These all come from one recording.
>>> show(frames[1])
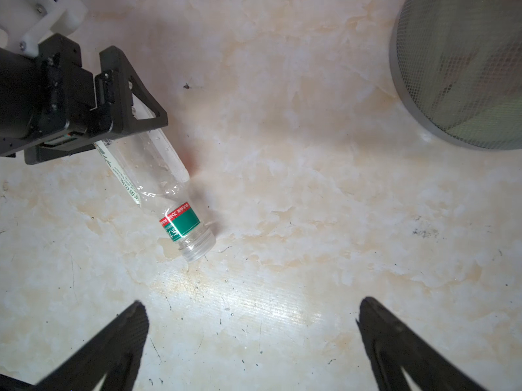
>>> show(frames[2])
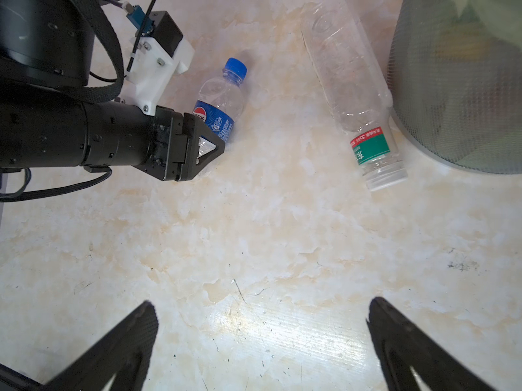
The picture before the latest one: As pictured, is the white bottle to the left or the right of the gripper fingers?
left
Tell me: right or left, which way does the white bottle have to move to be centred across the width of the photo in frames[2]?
left
